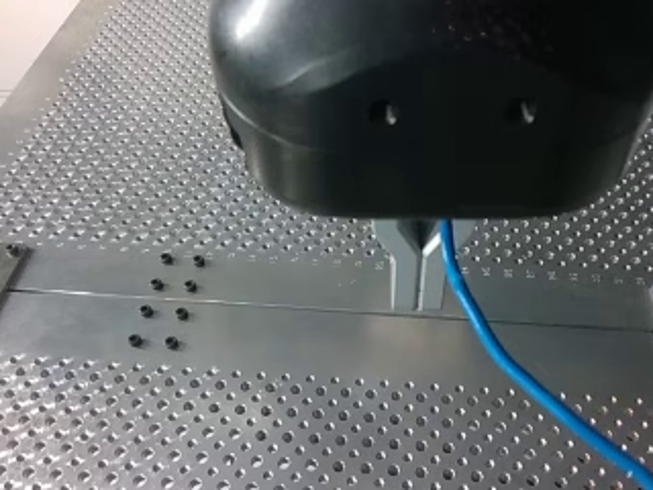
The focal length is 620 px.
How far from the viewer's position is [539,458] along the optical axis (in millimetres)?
444

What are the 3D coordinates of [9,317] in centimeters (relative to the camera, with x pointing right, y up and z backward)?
(-26.9, -6.2, -55.0)

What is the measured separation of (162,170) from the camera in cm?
67.3

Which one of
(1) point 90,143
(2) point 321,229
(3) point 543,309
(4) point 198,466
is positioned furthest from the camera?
(1) point 90,143

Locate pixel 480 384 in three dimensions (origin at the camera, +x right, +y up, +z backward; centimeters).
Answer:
(12.3, -11.2, -48.6)

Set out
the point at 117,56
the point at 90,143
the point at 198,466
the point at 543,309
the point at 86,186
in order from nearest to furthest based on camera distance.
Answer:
the point at 198,466 → the point at 543,309 → the point at 86,186 → the point at 90,143 → the point at 117,56

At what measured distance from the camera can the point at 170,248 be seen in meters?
0.598

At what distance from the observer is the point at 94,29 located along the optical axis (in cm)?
86.9

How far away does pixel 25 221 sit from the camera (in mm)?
628

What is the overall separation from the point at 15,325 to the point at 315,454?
28.1 cm

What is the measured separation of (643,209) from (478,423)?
30.7 cm

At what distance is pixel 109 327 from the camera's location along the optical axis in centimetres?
53.9

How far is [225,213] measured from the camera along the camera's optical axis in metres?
0.627

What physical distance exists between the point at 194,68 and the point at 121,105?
0.348 ft

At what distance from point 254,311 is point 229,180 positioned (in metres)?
0.175

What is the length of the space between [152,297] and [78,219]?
0.431ft

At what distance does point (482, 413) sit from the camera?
0.471 m

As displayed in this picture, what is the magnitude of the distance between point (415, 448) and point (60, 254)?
0.372 metres

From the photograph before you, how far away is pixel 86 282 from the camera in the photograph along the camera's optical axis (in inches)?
22.56

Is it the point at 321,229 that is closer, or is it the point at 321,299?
the point at 321,299

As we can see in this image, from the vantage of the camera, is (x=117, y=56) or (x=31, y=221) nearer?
(x=31, y=221)

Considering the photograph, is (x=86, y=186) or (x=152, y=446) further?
(x=86, y=186)

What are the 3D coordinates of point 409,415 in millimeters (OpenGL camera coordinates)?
(64, -131, -471)
